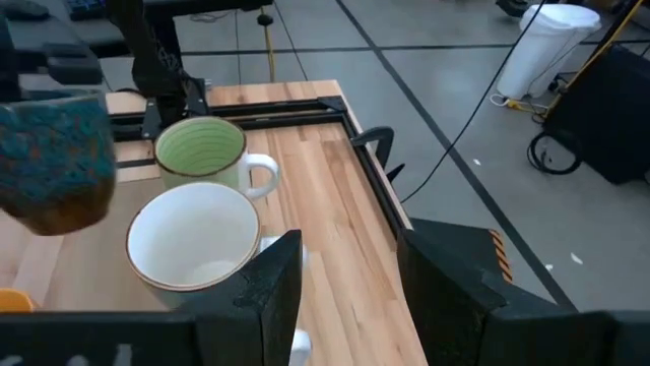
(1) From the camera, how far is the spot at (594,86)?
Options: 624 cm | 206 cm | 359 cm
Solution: 206 cm
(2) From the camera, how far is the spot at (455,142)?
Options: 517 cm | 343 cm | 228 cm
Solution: 228 cm
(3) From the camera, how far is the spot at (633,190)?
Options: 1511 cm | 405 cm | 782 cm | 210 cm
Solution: 210 cm
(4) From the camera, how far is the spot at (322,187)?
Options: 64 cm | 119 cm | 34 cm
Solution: 64 cm
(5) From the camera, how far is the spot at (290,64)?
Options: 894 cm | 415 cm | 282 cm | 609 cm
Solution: 282 cm
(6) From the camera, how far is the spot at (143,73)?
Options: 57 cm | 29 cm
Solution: 57 cm
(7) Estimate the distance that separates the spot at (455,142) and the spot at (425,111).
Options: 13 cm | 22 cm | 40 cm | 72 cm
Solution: 40 cm
